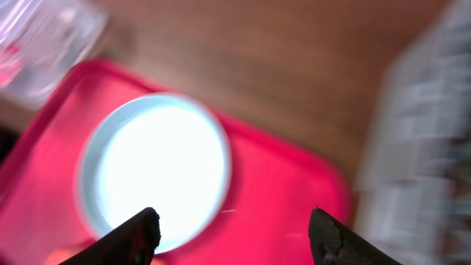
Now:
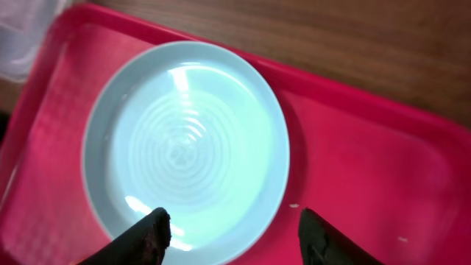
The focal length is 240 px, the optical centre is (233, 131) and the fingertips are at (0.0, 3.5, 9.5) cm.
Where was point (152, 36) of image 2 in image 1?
[145, 88]
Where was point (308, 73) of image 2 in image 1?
[248, 123]
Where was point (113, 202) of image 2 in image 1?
[98, 206]
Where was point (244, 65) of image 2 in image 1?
[208, 115]
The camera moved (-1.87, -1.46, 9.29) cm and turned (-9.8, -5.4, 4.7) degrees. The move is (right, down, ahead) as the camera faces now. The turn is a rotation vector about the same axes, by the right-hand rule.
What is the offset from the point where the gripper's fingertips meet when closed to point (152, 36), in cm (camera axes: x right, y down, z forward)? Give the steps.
In image 1: (145, 88)
Lens distortion: small
Corrected for the turn = (145, 88) rotated by (9.8, 5.4, -4.7) degrees = (162, 53)
Shift in y = 53 - 36 = 17 px
Pixels from centre = 53 - 131 = -78 px
Depth = (focal length * move down - pixels from centre * move ahead) / shift = (240 * (-1.46) - (-78) * 9.29) / 17 = (-350.4 - (-724.62)) / 17 = 374.22 / 17 = 22.0 cm
Right of the camera ~ -7.5 cm
Down from the camera ~ -8.9 cm
Offset = (right, down, depth) - fingertips = (-7.5, -8.9, 22.0) - (0.0, 3.5, 9.5) = (-7.5, -12.4, 12.5) cm
Is that point where the fingertips would close? no
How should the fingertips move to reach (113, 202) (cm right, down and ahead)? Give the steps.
In image 1: (98, 206)
Lens distortion: small
Corrected for the turn = (98, 206) rotated by (9.8, 5.4, -4.7) degrees = (135, 169)
Shift in y = 169 - 202 = -33 px
Pixels from centre = 169 - 131 = 38 px
Depth = (focal length * move down - pixels from centre * move ahead) / shift = (240 * (-1.46) - 38 * 9.29) / (-33) = (-350.4 - 353.02) / (-33) = -703.42 / (-33) = 21.3 cm
Right of the camera = (x - centre x) * depth / focal length = (113 - 233) * 21.3 / 240 = -10.7 cm
Down from the camera = (y - centre y) * depth / focal length = (202 - 131) * 21.3 / 240 = 6.3 cm
Offset = (right, down, depth) - fingertips = (-10.7, 6.3, 21.3) - (0.0, 3.5, 9.5) = (-10.7, 2.8, 11.8) cm
Is that point where the fingertips would close? no
